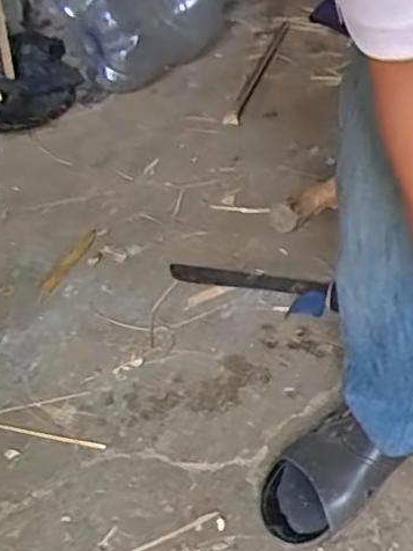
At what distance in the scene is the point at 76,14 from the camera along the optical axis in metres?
1.413

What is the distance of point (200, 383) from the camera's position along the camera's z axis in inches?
34.36

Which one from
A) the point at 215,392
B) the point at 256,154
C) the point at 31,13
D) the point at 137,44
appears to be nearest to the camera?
the point at 215,392

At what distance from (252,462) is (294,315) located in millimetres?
238

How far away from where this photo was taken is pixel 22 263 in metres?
1.087

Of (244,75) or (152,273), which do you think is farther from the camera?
(244,75)

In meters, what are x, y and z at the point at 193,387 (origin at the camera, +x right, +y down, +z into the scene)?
(-0.017, 0.147, 0.869)

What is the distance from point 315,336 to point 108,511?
36.8cm

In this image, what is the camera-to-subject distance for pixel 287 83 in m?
1.469

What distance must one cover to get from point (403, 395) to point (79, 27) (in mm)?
1135

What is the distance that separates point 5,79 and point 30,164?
0.289 metres

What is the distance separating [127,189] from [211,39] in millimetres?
604

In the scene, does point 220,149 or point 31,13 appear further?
point 31,13

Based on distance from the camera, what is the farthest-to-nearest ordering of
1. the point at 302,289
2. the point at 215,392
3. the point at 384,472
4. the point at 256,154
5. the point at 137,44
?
the point at 137,44, the point at 256,154, the point at 302,289, the point at 215,392, the point at 384,472

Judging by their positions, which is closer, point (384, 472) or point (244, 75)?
point (384, 472)

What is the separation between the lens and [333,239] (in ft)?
3.600

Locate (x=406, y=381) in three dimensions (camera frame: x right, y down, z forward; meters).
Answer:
(0.180, 0.095, 0.587)

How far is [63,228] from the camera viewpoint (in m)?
1.141

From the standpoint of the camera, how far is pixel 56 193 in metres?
1.231

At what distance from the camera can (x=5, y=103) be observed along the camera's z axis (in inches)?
57.60

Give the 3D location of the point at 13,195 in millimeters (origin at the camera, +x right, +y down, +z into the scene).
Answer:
(-353, -147, 1227)

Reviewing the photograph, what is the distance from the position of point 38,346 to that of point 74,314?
0.076m

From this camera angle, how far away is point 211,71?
154.4cm
